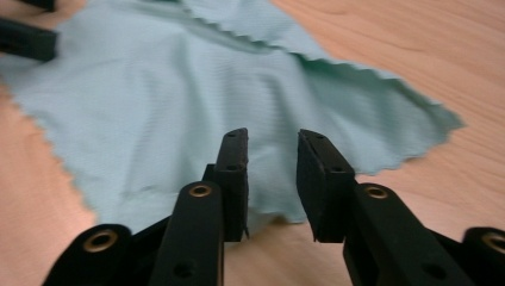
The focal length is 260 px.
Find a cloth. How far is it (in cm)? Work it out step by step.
Location: (154, 100)
Edge pixels: (33, 116), (457, 116)
Size in the image = 457 − 33 = 424 px
Real size ≈ 27.5 cm
Distance from the camera = focal length × real size ÷ size in the image = 260 × 27.5 ÷ 424 = 16.9 cm
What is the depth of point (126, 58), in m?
0.189
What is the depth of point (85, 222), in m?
0.139
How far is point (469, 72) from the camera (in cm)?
18.0
